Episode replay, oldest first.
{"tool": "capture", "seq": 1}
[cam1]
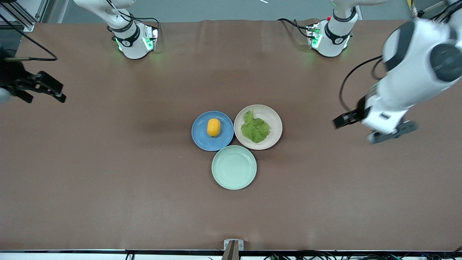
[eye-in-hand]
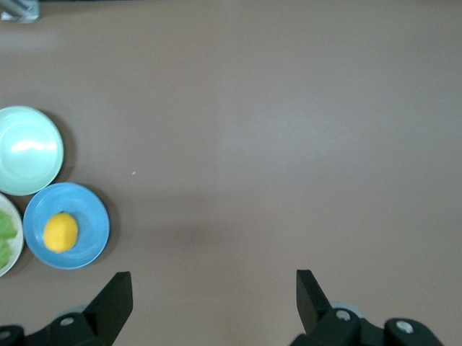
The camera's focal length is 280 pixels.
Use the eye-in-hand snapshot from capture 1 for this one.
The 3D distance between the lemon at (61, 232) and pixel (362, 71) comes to 0.739 metres.
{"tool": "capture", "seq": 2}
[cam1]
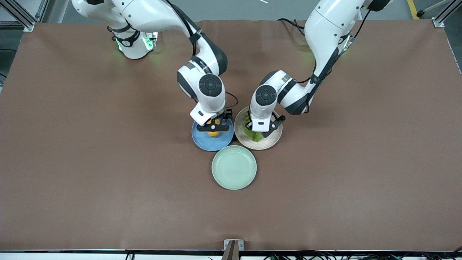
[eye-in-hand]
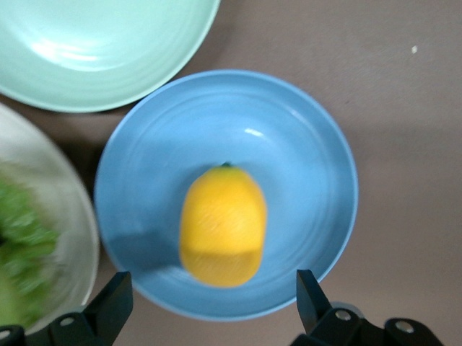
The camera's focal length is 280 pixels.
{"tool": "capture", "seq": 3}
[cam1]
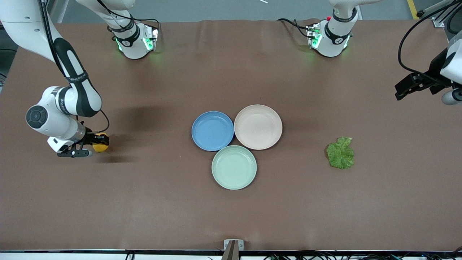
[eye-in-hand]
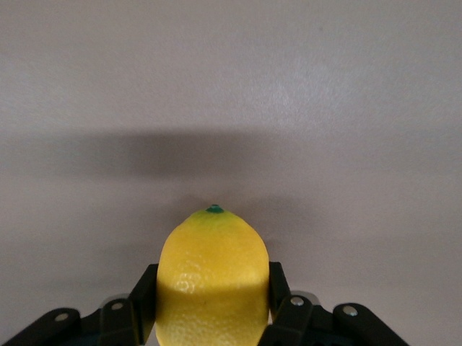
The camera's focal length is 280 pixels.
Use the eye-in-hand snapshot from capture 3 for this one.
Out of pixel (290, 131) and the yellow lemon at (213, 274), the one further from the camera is pixel (290, 131).
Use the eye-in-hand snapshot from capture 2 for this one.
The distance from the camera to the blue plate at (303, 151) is 0.223 metres.
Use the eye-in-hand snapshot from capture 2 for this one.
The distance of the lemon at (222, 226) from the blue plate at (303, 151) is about 0.093 metres.
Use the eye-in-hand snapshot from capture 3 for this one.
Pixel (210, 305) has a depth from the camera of 0.124 metres.
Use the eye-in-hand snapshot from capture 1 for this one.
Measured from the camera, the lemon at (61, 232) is 0.595 metres away.
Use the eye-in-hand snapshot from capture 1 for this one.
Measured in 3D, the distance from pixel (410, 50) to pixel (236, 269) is 0.616 metres.
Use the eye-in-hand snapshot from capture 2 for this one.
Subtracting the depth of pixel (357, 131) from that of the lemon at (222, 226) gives -0.054 metres.
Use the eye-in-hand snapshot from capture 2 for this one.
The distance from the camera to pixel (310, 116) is 0.218 metres.
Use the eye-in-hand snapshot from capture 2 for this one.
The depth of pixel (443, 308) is 0.271 metres.
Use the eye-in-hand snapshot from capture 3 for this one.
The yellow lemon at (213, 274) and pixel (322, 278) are 0.094 metres apart.
